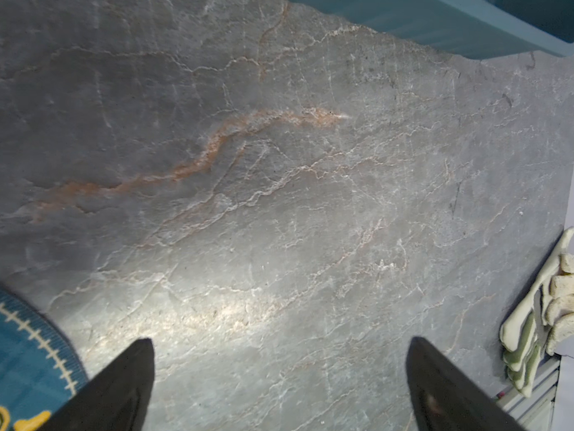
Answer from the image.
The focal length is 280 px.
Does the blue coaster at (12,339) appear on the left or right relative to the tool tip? Left for the blue coaster at (12,339).
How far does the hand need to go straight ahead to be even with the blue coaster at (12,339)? 0.013 m along the approach axis.
